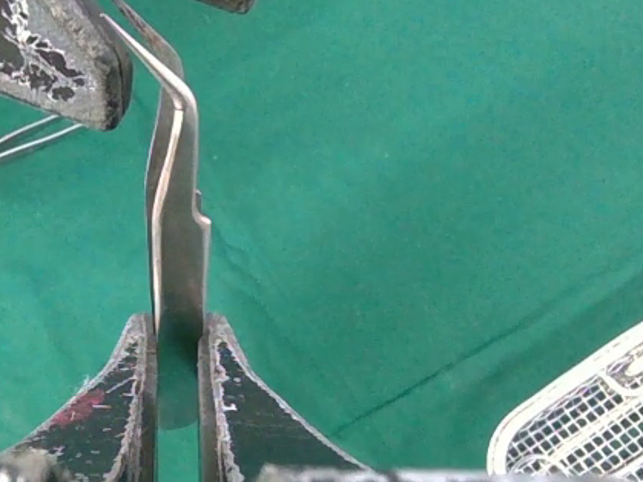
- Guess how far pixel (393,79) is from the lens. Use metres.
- Looks like 0.434 m.
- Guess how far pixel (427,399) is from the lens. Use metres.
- Looks like 0.350 m.
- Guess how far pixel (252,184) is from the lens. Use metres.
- Looks like 0.412 m.
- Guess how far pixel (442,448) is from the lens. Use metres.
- Looks like 0.340 m.
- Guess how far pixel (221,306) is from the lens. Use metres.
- Looks like 0.380 m.
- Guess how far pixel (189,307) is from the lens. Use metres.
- Looks like 0.121 m.
